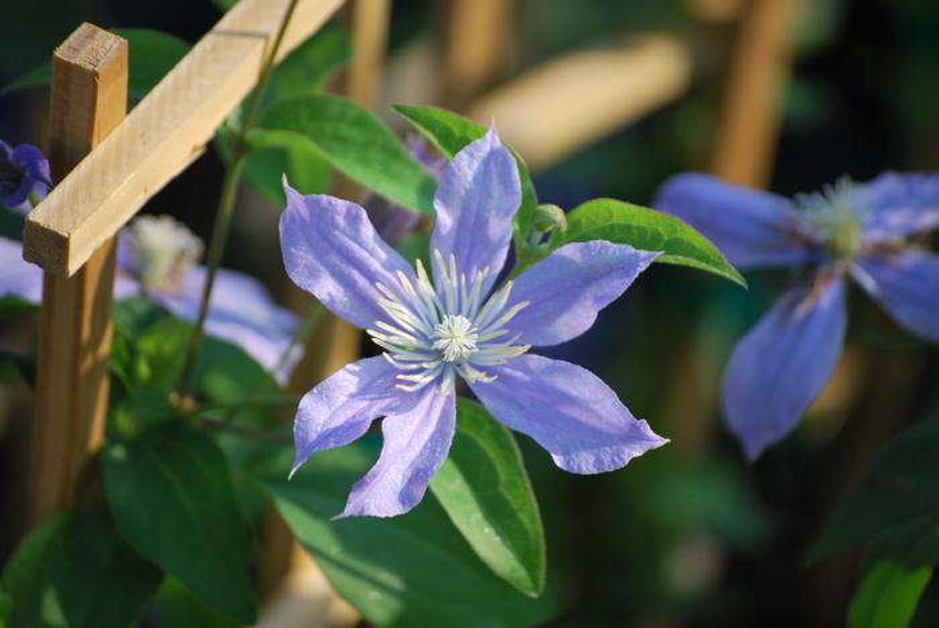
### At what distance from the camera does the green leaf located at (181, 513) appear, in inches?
21.6 in.

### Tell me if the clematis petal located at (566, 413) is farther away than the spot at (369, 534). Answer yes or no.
No.

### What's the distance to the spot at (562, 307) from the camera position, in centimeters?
50.1 cm.

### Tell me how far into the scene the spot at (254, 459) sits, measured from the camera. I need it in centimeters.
60.7 cm.

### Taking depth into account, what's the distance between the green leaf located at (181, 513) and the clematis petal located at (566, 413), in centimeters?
11.1 cm.

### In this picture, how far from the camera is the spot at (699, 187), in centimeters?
68.5 cm.

